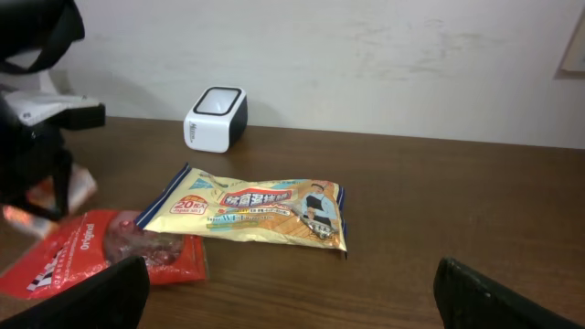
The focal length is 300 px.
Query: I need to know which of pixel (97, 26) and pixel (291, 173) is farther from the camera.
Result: pixel (97, 26)
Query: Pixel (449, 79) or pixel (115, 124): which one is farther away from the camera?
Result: pixel (115, 124)
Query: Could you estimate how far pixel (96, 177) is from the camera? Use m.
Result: 0.474 m
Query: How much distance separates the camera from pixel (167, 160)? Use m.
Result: 0.523 m
